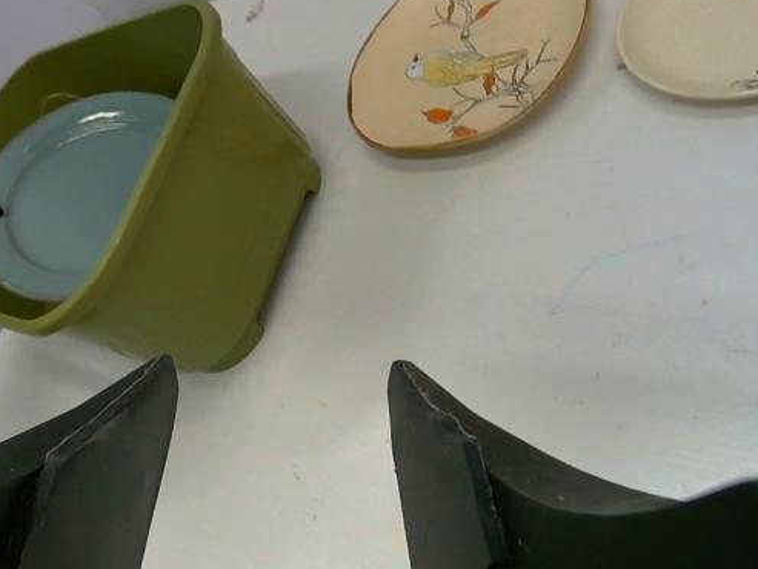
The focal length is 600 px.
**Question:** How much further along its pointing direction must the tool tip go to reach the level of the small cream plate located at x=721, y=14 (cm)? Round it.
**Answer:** I'd say 29 cm.

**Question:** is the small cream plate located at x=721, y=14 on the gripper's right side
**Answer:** yes

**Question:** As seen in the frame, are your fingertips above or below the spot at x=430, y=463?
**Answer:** The fingertips appear above the spot at x=430, y=463 in the frame.

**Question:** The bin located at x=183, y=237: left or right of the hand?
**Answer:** Easy: left.

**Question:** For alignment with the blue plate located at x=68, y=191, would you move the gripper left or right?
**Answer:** My answer: left.

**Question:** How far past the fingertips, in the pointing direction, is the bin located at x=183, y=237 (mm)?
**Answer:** 220 mm from the fingertips.

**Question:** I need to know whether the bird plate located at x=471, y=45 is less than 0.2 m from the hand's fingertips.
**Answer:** no

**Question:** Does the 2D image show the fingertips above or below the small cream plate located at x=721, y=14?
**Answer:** The fingertips appear below the small cream plate located at x=721, y=14 in the 2D image.

